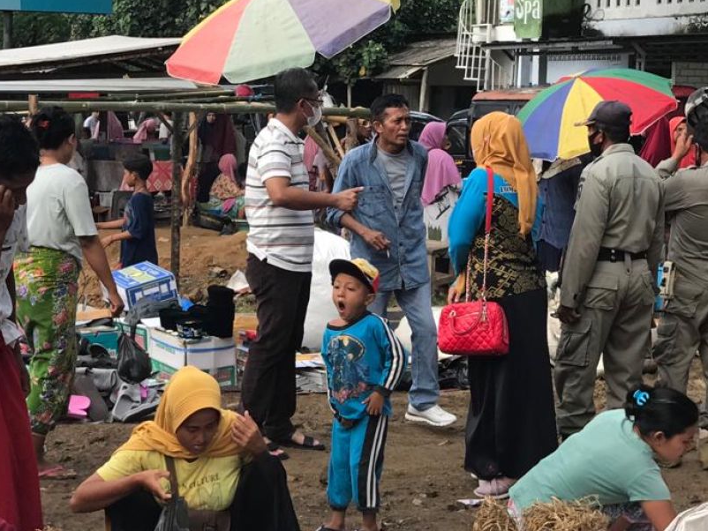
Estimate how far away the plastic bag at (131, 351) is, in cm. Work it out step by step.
Edge pixels: (134, 325), (134, 383)
True span ≈ 33.6 cm
Span in pixels = 383 - 325 = 58 px
Focal length ≈ 1200 px
Distance from the camera = focal length * true span / span in pixels = 1200 * 33.6 / 58 = 695.2 cm
